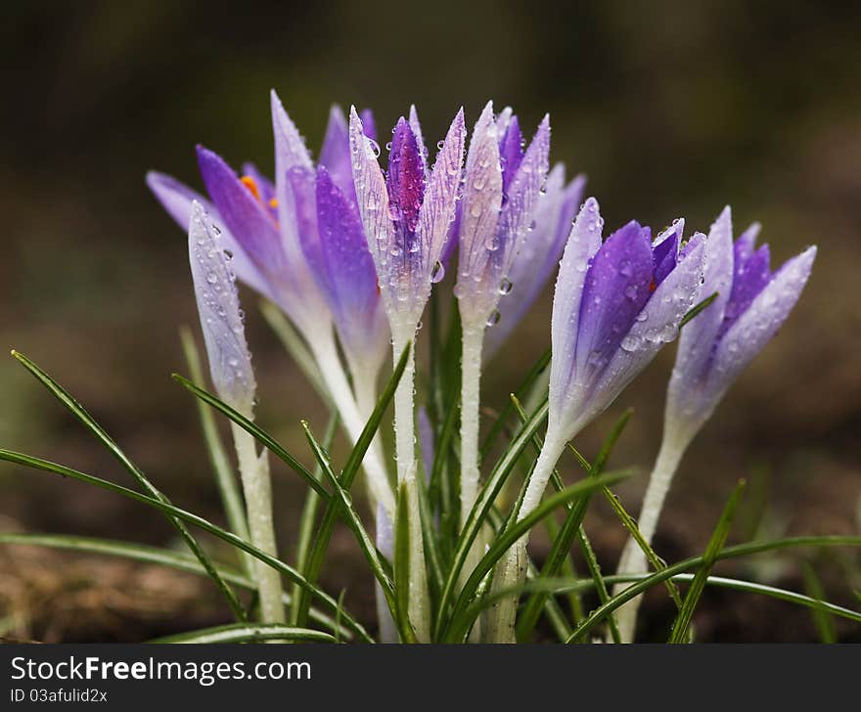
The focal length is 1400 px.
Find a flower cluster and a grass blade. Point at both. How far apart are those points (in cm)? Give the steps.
Flower cluster: pixel (504, 263), depth ≈ 24.2 cm
Grass blade: pixel (135, 473), depth ≈ 24.4 cm
Difference in the image plane ≈ 7.4 cm
Depth difference = 24.4 − 24.2 = 0.2 cm
Straight-line distance = √(difference in the image plane² + depth difference²) = √(7.4² + 0.2²) = 7.4 cm
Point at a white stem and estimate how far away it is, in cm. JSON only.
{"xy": [413, 491], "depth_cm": 24.2}
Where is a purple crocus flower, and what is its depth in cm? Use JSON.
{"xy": [713, 360], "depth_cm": 25.2}
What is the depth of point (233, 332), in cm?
24.1
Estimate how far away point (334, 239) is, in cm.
24.1
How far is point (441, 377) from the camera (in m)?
0.28
